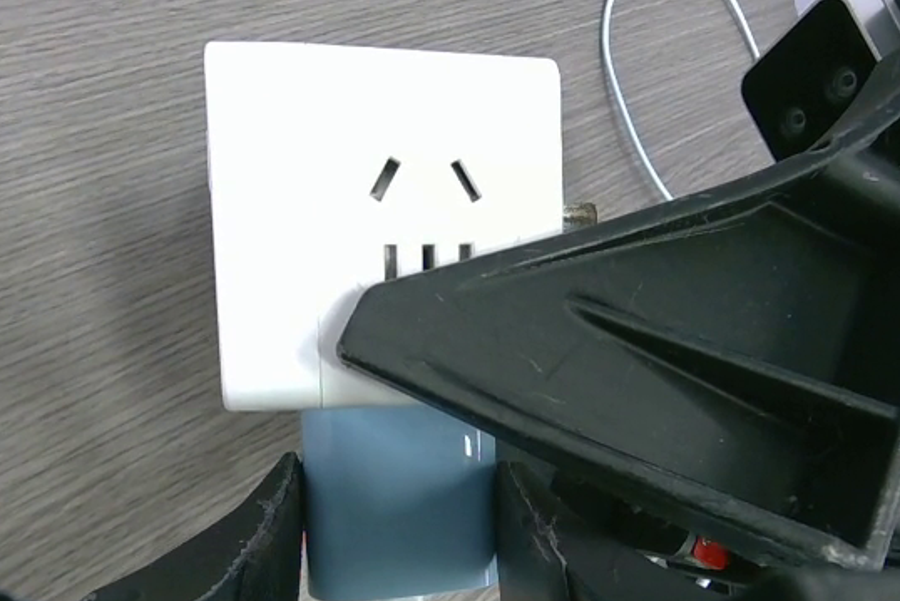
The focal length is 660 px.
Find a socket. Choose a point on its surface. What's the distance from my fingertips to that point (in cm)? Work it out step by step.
Where the fingertips would meet: at (410, 479), depth ≈ 14.9 cm
Socket: at (365, 168), depth ≈ 10.5 cm
Forward = object depth − fingertip depth = 10.5 − 14.9 = -4.4 cm
Right of the fingertips ≈ -0.6 cm
Down from the fingertips ≈ -5.5 cm
Straight-line distance = √(forward² + right² + down²) = √((-4.4)² + (-0.6)² + (-5.5)²) = 7.1 cm
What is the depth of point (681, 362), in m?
0.10
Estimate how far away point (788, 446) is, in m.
0.10
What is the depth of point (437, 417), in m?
0.13
